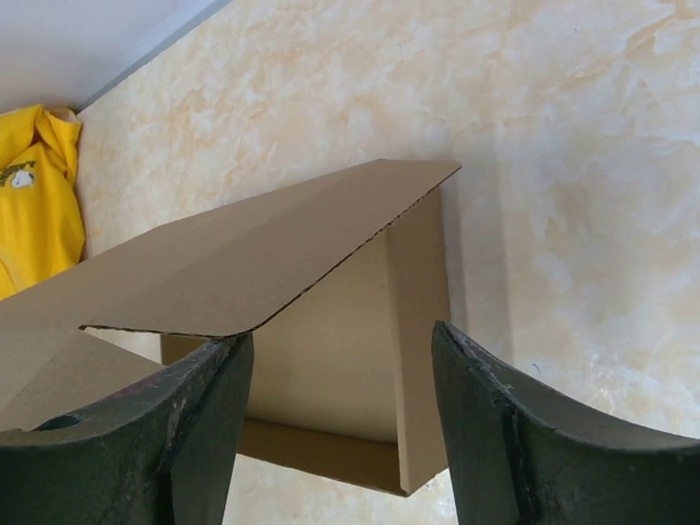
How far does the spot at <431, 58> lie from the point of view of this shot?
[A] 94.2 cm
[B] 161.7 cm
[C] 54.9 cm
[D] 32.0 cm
[D]
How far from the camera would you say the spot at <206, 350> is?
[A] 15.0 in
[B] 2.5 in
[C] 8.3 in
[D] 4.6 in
[D]
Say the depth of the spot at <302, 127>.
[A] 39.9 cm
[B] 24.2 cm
[A]
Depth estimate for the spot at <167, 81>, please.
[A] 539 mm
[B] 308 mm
[A]
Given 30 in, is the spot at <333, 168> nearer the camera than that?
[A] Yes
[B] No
[A]
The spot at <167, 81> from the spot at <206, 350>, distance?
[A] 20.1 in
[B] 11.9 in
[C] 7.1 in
[A]
